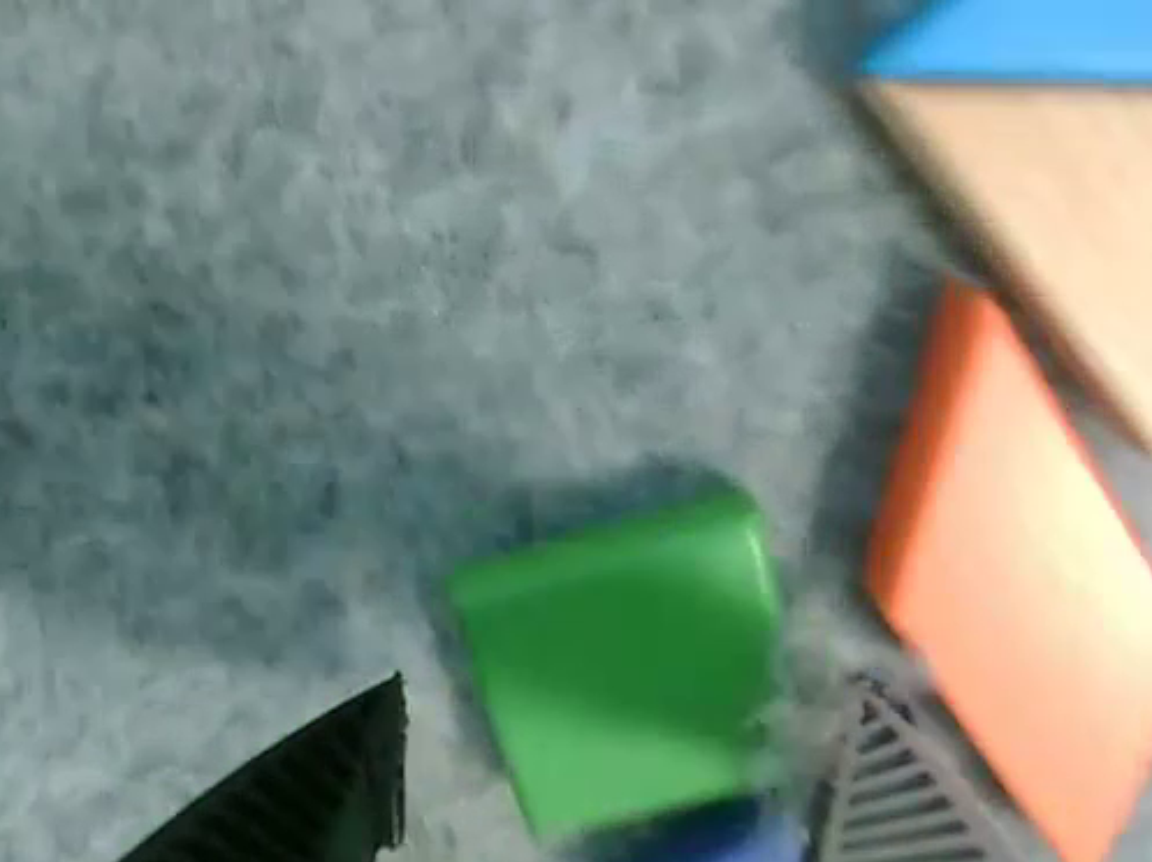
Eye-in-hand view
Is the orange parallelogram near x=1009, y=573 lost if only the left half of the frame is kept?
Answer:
Yes.
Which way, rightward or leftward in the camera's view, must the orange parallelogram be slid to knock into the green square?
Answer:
Leftward.
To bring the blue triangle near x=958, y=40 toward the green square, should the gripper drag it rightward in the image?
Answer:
No.
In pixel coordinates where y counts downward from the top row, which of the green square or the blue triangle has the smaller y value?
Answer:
The blue triangle.
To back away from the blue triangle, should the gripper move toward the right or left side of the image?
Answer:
Left.
